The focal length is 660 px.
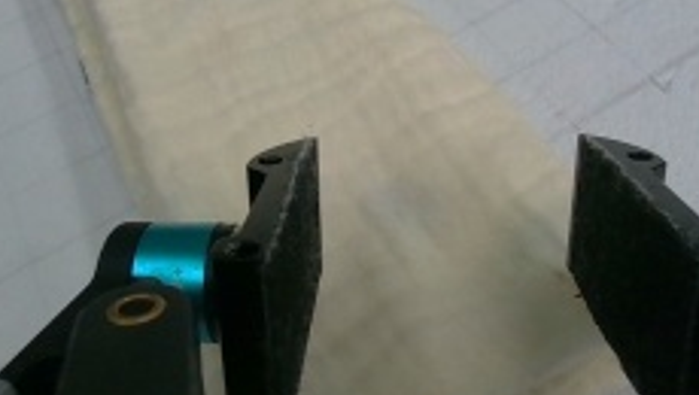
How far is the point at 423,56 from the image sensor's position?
0.16m

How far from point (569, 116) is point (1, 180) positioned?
0.14 meters

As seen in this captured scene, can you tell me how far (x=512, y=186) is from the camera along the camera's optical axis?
0.14 meters

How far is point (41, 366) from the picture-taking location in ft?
0.23

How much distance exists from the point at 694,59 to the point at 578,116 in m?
0.03

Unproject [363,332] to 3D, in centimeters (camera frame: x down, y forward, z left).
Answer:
(2.3, 11.3, -0.3)

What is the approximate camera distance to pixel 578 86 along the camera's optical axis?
0.15 meters

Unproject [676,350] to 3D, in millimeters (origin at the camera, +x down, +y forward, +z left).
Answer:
(17, 73, -37)

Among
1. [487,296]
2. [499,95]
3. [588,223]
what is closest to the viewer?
[588,223]

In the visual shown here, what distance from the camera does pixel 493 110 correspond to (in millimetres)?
151

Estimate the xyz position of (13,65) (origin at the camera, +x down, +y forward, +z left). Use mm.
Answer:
(-36, 181, 91)

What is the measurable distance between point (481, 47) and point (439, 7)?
18mm

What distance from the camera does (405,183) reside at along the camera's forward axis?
0.476ft

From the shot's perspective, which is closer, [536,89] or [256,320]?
[256,320]

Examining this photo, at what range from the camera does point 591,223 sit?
0.10m

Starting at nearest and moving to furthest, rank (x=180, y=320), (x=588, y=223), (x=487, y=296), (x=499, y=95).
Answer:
(x=180, y=320) → (x=588, y=223) → (x=487, y=296) → (x=499, y=95)

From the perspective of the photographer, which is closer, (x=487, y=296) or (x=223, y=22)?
(x=487, y=296)

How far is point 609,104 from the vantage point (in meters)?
0.15

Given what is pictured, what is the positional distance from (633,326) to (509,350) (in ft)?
0.13

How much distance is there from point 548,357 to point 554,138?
51 mm

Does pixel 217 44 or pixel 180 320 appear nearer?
pixel 180 320

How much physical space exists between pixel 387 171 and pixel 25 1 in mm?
124

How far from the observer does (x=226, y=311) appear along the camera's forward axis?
0.238 feet
